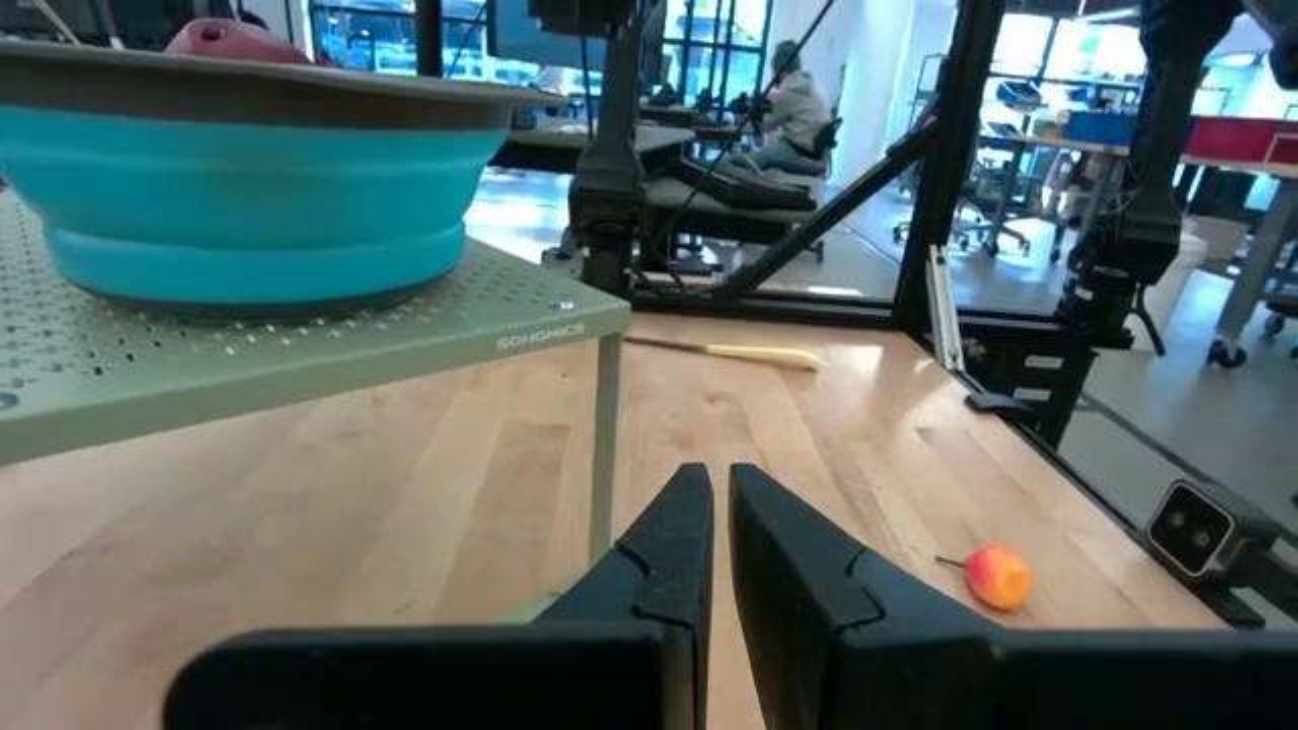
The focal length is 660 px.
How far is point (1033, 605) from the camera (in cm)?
35.2
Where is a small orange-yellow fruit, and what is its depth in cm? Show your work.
Position in the image: (998, 574)
Edge pixels: (977, 598), (1019, 556)
Span in the image = sqrt((1019 - 977)^2 + (598 - 556)^2) = 59 px
Real span ≈ 3.1 cm
Distance = focal length * real span / span in the image = 660 * 3.1 / 59 = 34.7 cm
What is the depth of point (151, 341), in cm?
20.0
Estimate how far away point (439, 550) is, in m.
0.352
